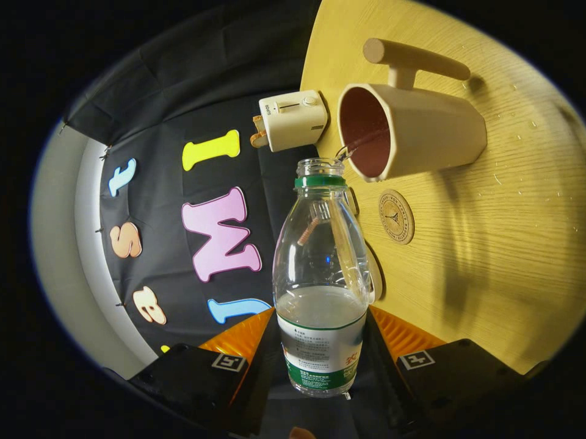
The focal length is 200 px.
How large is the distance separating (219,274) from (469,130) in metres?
0.784

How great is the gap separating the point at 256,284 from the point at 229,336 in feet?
2.016

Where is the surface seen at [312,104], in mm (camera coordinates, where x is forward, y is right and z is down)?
(384, 33, -301)

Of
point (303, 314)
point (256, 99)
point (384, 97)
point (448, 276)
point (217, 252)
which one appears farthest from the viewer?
point (256, 99)

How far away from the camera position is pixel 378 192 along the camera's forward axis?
1.044 feet

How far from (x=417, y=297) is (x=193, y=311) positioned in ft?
2.648

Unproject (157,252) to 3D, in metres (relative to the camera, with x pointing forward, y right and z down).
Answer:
(0.723, -0.604, 0.154)

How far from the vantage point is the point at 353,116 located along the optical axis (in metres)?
0.131

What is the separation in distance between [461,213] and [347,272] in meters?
0.149

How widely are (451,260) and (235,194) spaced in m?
0.696

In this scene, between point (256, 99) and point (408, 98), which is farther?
point (256, 99)

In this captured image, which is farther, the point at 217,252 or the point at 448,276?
the point at 217,252

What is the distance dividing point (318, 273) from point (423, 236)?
19.7 cm

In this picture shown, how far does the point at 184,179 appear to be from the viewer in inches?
29.73

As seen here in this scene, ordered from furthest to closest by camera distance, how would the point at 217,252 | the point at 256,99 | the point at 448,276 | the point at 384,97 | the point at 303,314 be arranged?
the point at 256,99, the point at 217,252, the point at 448,276, the point at 303,314, the point at 384,97

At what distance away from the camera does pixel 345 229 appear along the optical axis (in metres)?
0.106

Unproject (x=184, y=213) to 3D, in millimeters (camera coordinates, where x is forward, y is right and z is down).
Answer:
(728, -445, -34)

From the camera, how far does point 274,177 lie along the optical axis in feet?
2.375

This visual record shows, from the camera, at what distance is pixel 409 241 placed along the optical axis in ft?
0.843

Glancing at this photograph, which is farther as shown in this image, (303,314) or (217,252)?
(217,252)

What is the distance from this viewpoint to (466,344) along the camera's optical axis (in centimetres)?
4.8

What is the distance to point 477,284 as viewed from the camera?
0.427ft

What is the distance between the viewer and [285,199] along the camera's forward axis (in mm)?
709
